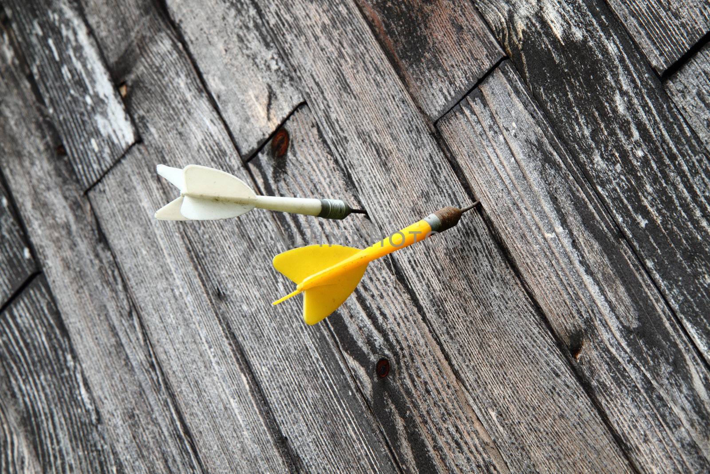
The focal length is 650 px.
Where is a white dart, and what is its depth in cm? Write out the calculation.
Position in the image: (234, 197)
Opposite edges: (158, 173), (363, 212)
Size in the image = sqrt((363 - 158)^2 + (212 - 173)^2) = 209 px
Actual size ≈ 9.7 cm
Distance from the camera = focal length * actual size / size in the image = 650 * 9.7 / 209 = 30.2 cm
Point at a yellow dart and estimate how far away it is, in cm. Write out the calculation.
Position in the image: (349, 264)
Opposite edges: (273, 302), (478, 202)
Size in the image = sqrt((478 - 273)^2 + (302 - 202)^2) = 228 px
Actual size ≈ 11.6 cm
Distance from the camera = focal length * actual size / size in the image = 650 * 11.6 / 228 = 33.1 cm
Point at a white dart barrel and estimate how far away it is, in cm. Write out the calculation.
Position in the image: (305, 206)
Opposite edges: (252, 201), (351, 210)
Size in the image = sqrt((351 - 252)^2 + (210 - 201)^2) = 99 px
Actual size ≈ 4.8 cm
Distance from the camera = focal length * actual size / size in the image = 650 * 4.8 / 99 = 31.5 cm
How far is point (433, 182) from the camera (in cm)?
37.7
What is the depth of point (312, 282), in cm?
31.7
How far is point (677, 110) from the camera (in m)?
0.326
